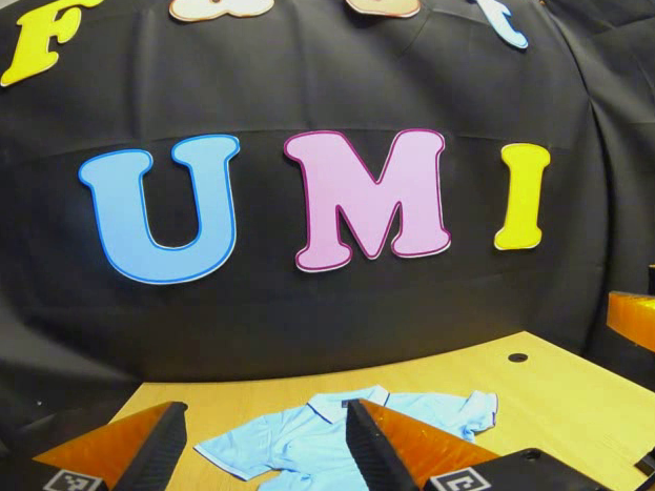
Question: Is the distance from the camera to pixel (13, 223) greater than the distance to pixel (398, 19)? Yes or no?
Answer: no

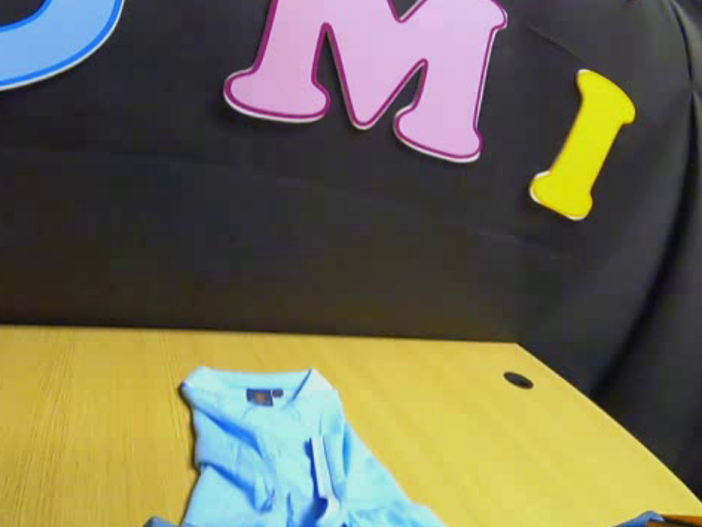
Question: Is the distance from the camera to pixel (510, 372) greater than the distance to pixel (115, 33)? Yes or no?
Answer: yes

